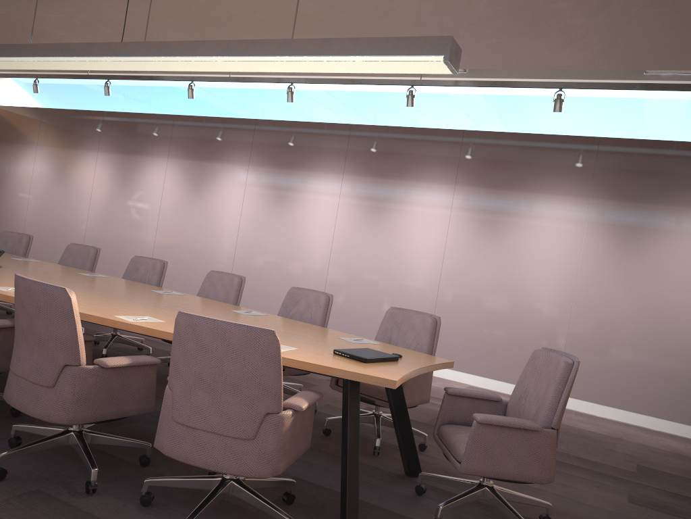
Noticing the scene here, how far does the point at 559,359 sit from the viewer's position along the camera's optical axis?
3.17 m

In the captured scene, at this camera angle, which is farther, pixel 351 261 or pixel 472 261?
pixel 351 261

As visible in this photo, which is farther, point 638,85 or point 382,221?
point 382,221

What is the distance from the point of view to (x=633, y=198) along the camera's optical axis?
21.3 ft

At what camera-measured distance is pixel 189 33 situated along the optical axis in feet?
18.3

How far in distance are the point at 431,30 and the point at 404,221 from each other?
3283 millimetres

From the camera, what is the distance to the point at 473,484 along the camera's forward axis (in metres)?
3.26

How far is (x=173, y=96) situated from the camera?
9.88 metres

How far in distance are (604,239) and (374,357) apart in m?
4.40

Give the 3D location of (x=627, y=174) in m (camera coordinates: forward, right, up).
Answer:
(6.53, 3.08, 0.92)

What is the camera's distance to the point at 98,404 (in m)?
2.83

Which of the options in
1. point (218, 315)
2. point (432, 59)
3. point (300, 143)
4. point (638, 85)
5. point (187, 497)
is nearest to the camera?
point (187, 497)

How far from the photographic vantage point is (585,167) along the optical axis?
672cm

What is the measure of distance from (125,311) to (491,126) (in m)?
5.44

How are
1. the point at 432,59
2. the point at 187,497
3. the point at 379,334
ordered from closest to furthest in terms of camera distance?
1. the point at 187,497
2. the point at 432,59
3. the point at 379,334

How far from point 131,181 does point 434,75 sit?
519 cm

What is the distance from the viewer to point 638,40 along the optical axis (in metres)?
4.18

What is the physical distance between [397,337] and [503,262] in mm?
2931

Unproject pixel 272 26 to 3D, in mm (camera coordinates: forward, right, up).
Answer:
(5051, -612, 1962)

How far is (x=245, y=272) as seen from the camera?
8636mm

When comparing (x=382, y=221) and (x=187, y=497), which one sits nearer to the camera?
(x=187, y=497)

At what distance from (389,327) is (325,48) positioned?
2.13 metres

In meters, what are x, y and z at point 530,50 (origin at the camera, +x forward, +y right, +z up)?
(4.67, 1.45, 1.63)
